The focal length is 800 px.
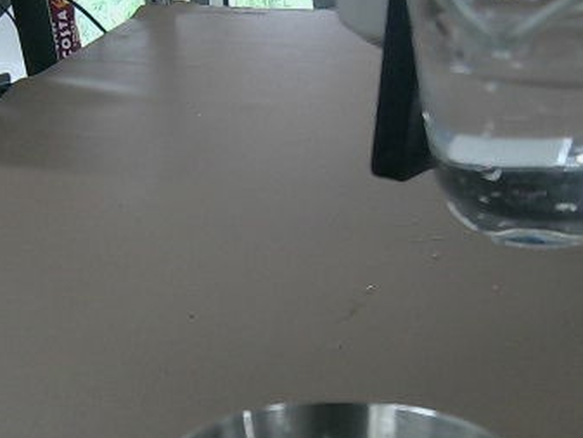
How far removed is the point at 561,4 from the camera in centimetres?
11.5

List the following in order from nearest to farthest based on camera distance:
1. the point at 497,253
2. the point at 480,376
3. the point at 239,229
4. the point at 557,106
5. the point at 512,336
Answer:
the point at 557,106, the point at 480,376, the point at 512,336, the point at 497,253, the point at 239,229

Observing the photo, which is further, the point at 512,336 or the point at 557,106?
the point at 512,336

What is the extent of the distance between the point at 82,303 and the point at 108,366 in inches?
2.84

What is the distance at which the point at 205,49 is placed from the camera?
102.8 cm

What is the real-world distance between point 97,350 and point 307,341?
123mm

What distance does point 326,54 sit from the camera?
991 millimetres

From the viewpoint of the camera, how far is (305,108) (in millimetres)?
824

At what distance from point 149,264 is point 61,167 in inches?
7.94

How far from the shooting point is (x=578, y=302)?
0.501 meters

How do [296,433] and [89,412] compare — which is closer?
[296,433]

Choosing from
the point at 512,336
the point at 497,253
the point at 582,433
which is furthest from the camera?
the point at 497,253

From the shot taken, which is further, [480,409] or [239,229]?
[239,229]

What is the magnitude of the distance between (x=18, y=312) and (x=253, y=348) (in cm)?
15.7

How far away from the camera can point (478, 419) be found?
404 mm

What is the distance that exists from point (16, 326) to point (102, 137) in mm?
315

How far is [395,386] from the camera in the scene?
42.9 centimetres

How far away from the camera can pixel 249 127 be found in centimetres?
78.3

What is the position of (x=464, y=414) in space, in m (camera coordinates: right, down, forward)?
(0.089, 0.100, 0.408)

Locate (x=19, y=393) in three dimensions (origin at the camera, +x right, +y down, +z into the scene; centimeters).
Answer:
(-14.9, 9.5, 43.0)

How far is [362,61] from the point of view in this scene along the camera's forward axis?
0.965 m

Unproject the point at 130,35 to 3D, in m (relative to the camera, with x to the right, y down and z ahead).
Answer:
(-0.215, -0.243, 1.098)

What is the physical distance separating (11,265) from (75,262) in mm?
44
